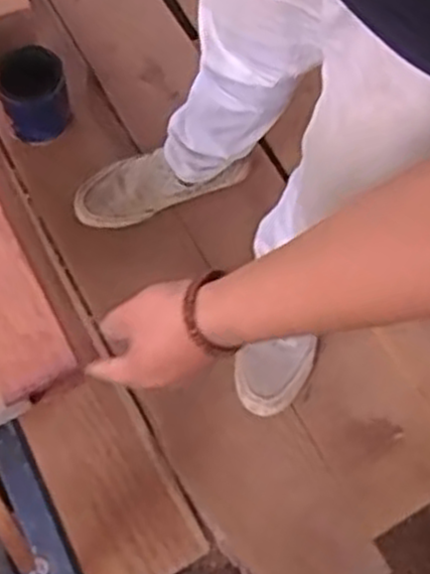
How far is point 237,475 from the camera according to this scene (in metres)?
1.123

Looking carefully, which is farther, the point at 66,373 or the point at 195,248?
the point at 195,248

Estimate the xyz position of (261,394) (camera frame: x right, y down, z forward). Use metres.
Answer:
(0.065, 0.147, 1.115)

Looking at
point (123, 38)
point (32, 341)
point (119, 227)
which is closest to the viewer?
point (32, 341)

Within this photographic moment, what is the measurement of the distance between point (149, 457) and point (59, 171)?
47.7 centimetres

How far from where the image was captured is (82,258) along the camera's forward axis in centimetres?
123.5

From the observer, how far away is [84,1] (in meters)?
1.381

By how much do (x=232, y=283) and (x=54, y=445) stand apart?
662mm

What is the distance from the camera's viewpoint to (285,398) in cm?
114.1

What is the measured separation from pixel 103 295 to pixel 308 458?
38.8 cm

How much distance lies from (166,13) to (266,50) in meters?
0.660

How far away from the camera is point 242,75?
85.7cm

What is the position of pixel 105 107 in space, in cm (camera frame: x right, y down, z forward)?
(-18.7, -30.6, 130.6)

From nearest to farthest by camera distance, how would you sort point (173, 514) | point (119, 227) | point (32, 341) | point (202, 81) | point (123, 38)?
point (32, 341) < point (202, 81) < point (173, 514) < point (119, 227) < point (123, 38)

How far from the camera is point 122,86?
4.345 ft

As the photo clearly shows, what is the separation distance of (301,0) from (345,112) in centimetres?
12.9

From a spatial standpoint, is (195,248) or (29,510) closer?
(29,510)

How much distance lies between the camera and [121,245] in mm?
1249

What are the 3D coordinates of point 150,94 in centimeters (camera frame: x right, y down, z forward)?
(-11.2, -33.5, 132.9)

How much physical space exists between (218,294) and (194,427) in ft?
2.148

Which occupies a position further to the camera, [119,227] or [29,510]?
[119,227]

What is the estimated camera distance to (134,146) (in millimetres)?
1289

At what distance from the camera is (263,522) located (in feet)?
3.561
